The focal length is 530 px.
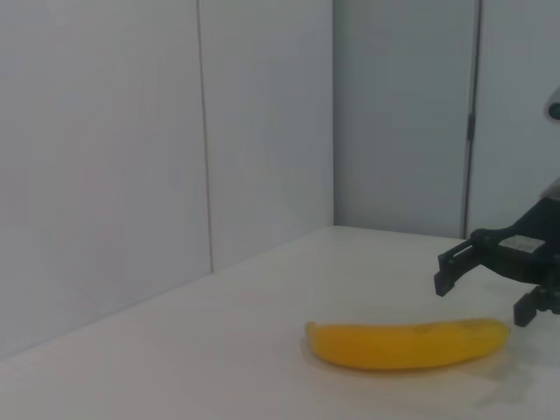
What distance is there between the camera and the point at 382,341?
0.454 m

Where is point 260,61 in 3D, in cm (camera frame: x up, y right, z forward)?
(22.6, -2.1, 80.1)

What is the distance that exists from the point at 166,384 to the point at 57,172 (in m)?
0.238

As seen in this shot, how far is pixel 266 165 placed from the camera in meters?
0.843

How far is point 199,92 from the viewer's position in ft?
2.277

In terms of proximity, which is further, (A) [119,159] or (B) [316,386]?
(A) [119,159]

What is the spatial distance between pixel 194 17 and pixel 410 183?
0.500m

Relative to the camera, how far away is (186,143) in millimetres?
685

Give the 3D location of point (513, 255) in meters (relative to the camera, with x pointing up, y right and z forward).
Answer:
(-0.036, 0.198, 0.446)

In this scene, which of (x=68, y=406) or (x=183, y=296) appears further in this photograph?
(x=183, y=296)

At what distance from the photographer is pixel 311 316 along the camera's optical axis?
1.917 ft

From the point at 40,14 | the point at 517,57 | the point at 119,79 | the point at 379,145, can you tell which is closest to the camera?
the point at 40,14

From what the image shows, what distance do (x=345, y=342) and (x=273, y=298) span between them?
194 millimetres

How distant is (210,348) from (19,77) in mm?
308

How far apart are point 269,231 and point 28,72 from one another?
1.500ft

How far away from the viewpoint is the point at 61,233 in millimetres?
547

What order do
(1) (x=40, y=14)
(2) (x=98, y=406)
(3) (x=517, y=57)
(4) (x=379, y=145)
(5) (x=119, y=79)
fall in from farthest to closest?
(4) (x=379, y=145)
(3) (x=517, y=57)
(5) (x=119, y=79)
(1) (x=40, y=14)
(2) (x=98, y=406)

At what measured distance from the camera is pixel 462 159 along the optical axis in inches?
36.09

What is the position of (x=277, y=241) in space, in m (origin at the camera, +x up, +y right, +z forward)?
(-0.048, 0.006, 0.892)

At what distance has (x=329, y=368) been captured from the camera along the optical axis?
467 millimetres

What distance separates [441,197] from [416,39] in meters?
0.276

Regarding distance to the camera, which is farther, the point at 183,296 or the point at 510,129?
the point at 510,129

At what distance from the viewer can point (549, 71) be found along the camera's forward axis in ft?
2.691
